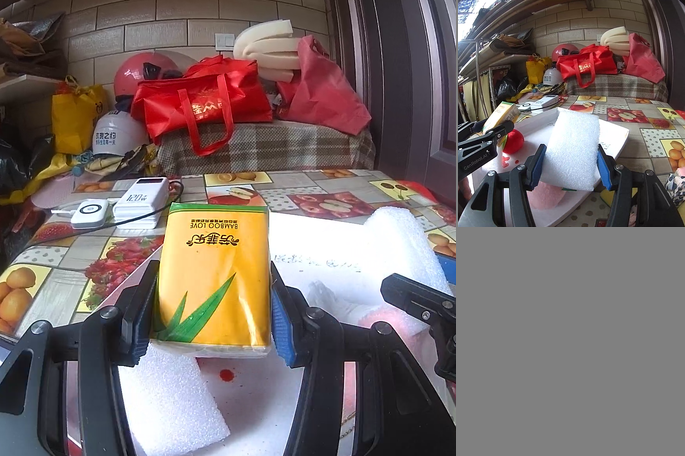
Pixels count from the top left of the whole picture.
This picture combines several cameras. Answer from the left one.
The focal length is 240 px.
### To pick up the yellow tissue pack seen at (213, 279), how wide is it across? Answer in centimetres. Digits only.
4.7

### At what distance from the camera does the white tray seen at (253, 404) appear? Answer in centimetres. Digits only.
11.9

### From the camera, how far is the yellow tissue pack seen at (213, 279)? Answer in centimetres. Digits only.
9.6

